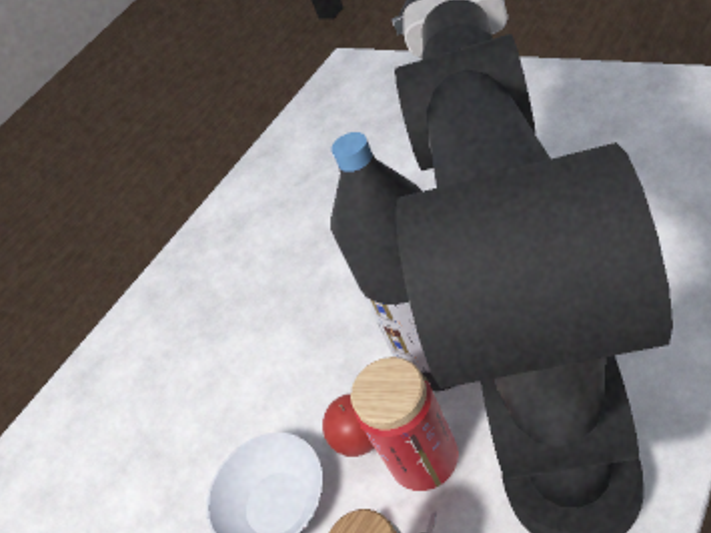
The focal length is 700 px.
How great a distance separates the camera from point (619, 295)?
0.270 m

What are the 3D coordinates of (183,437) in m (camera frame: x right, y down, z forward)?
(-0.200, 0.198, 0.818)

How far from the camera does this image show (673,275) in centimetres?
75.0

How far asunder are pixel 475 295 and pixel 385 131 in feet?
2.724

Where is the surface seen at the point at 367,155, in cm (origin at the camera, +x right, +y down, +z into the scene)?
(1.0, -9.0, 55.8)

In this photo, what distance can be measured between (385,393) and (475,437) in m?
0.149

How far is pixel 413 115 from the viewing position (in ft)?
1.817

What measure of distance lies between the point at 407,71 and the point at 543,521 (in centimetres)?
39.4

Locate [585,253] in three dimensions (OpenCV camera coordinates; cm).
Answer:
(8.9, -0.5, 26.9)

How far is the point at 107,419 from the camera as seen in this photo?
874mm

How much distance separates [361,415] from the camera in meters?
0.599

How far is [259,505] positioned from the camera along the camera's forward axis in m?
0.725

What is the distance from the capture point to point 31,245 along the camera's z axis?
236.5 centimetres

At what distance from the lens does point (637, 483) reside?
59.1cm

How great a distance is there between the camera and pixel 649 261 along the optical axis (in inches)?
10.44

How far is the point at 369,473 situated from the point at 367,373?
145mm
